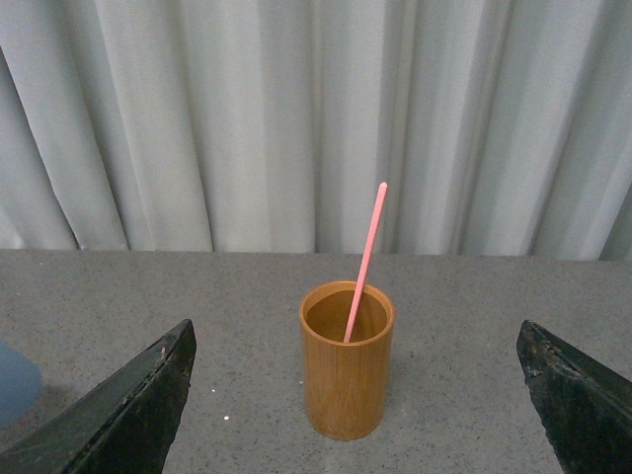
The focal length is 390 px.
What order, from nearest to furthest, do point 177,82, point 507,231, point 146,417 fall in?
1. point 146,417
2. point 177,82
3. point 507,231

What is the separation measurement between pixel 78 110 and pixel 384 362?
20.80 inches

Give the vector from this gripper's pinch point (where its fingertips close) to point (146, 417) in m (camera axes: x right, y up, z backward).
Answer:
(-0.041, -0.012, 0.024)

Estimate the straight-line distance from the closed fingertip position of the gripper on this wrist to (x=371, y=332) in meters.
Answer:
0.285

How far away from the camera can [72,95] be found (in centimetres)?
53.1

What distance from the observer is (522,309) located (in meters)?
0.533

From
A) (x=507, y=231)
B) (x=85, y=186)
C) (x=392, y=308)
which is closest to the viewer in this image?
(x=392, y=308)

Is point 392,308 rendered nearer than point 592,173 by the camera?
Yes

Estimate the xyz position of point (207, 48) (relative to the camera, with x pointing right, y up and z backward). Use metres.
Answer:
(-0.144, 0.256, -0.517)

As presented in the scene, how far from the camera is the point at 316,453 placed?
1.185ft

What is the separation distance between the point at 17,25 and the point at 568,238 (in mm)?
848

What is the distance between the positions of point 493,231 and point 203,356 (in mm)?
496

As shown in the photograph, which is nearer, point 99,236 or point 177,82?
point 177,82

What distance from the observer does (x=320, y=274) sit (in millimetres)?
602

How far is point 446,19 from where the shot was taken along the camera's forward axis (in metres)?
0.501

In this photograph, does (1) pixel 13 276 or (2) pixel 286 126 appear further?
(1) pixel 13 276

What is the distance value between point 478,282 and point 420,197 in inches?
6.31

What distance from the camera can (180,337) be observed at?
9.0cm

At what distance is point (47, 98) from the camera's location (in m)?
0.517

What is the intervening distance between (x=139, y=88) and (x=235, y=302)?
31.2 cm

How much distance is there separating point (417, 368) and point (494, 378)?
0.084 meters

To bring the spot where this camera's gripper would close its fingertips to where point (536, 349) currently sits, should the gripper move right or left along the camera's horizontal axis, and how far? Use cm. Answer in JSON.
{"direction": "right", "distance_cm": 4.4}

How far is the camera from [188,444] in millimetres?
368

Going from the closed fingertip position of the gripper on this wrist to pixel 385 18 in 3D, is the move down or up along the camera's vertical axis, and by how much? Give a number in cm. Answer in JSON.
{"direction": "up", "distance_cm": 29.8}

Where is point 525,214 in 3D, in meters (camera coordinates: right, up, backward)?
(0.331, 0.043, -0.618)

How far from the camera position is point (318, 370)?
0.332m

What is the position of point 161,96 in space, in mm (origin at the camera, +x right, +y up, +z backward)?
(-207, 195, -522)
